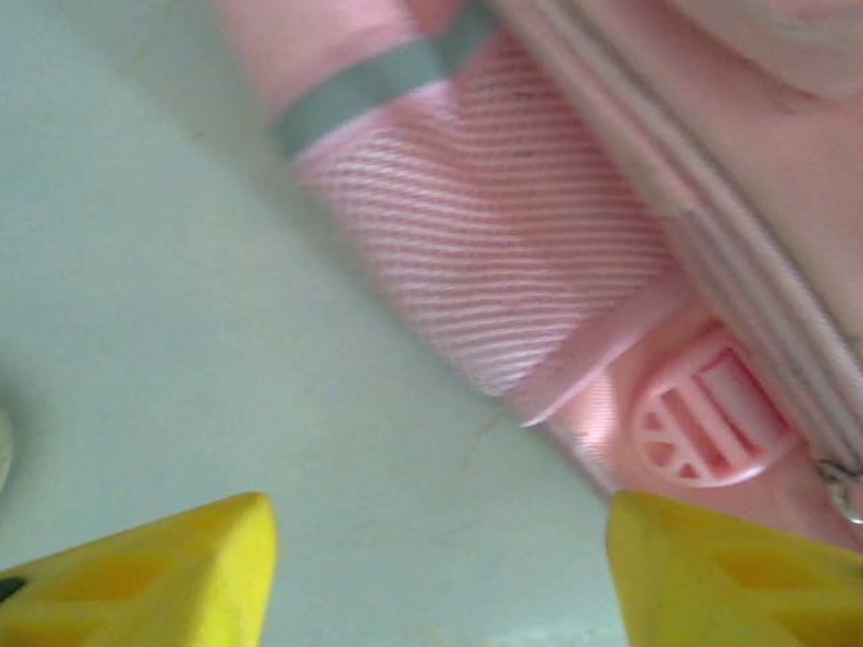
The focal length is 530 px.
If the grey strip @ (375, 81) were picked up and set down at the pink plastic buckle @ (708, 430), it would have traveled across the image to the right.
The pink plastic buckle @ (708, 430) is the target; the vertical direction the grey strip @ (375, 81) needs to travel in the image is down.
